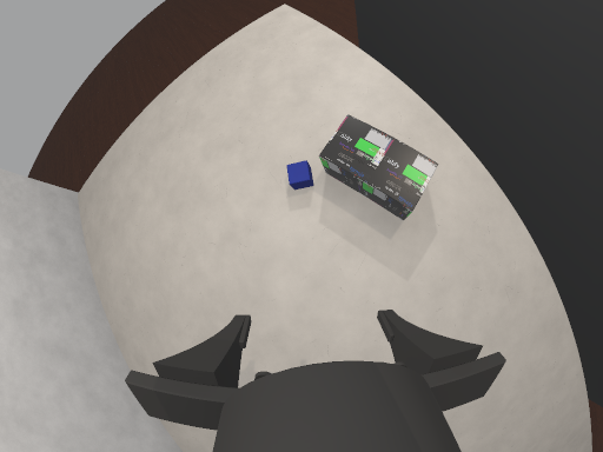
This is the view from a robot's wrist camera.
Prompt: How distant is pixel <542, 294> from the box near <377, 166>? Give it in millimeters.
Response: ~367 mm.

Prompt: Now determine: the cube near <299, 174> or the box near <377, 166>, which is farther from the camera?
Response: The cube.

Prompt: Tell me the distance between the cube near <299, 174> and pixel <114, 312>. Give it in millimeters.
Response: ~544 mm.

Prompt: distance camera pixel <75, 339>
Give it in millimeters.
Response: ~351 mm.

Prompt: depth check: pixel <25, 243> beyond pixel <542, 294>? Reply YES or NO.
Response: YES.

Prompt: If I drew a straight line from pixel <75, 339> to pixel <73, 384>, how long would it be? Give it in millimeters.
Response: ~107 mm.

